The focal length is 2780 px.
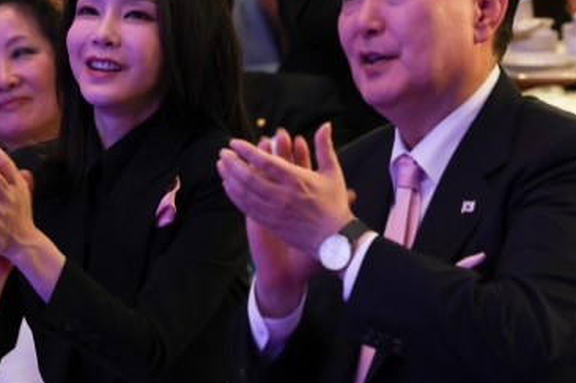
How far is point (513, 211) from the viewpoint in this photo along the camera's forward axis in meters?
3.10

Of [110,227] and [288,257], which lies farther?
[110,227]

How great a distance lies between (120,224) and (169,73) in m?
0.24

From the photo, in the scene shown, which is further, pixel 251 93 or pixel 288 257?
pixel 251 93

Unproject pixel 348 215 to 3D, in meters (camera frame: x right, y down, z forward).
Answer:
(0.06, 0.02, 2.90)

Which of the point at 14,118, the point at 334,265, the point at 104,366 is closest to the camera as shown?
the point at 334,265

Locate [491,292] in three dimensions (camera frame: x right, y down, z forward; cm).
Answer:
(21, 10, 284)

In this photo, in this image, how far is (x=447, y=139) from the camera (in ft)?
10.7

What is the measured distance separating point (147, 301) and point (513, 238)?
2.34 feet

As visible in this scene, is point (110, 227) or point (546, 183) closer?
point (546, 183)

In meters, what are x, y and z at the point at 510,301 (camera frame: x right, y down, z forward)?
(0.23, 0.11, 2.83)

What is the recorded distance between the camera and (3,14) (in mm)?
4959

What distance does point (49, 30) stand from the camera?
4991mm

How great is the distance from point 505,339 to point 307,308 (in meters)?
0.63

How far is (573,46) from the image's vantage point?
636 cm

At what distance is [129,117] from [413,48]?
851 mm

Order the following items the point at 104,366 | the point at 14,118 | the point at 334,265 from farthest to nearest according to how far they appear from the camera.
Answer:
the point at 14,118, the point at 104,366, the point at 334,265

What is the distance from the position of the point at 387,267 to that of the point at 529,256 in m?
0.17

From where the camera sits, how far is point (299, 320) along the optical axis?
325 centimetres

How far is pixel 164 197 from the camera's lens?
3.78 meters

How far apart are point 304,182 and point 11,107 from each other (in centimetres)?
214

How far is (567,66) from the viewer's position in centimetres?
606

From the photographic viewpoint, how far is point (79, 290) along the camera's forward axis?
344 cm
